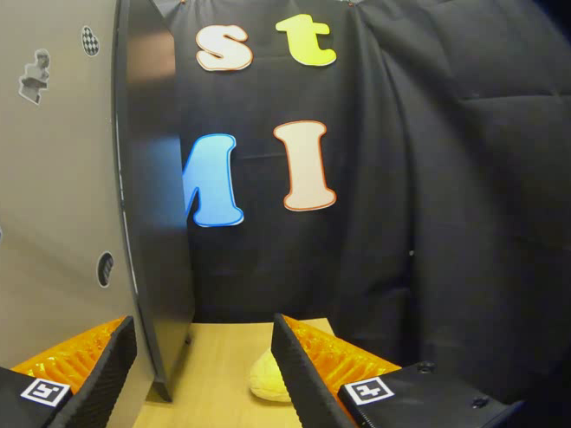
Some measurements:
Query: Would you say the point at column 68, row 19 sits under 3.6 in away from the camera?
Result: no
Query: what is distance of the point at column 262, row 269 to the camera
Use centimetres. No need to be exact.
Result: The camera is 87 cm from the point at column 262, row 269.
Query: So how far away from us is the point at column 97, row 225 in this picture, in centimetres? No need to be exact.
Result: Its depth is about 25 cm.
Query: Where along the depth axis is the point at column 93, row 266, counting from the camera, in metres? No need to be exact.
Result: 0.23 m, roughly.
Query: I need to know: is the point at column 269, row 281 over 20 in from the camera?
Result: yes
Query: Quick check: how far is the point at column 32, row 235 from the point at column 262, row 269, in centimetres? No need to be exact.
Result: Roughly 76 cm.
